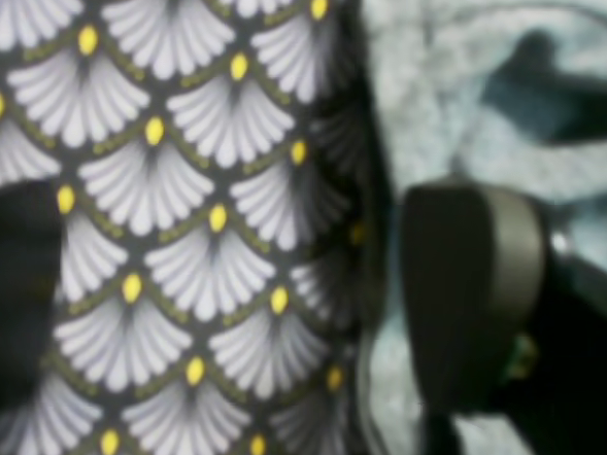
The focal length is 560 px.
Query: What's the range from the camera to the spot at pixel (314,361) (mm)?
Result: 148 millimetres.
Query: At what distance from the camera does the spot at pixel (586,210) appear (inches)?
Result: 6.5 inches.
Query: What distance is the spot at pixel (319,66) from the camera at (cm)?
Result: 15.1 centimetres.
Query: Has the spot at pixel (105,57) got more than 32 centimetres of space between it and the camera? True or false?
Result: False.
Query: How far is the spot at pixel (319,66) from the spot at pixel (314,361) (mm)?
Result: 78 millimetres.
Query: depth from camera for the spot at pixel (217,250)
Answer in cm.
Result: 14.0 centimetres.
